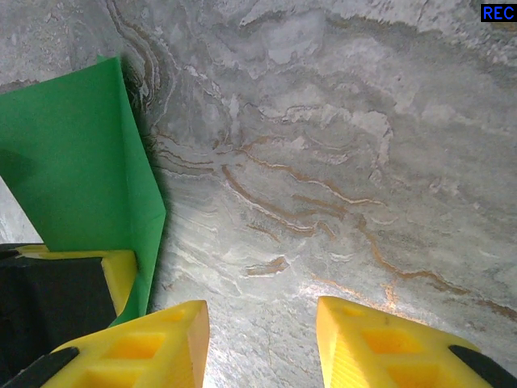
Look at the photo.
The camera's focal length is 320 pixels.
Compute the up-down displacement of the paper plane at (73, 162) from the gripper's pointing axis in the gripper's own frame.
0.5 inches up
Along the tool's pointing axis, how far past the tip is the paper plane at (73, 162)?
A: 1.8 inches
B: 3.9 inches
B
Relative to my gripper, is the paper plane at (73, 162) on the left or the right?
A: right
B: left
B
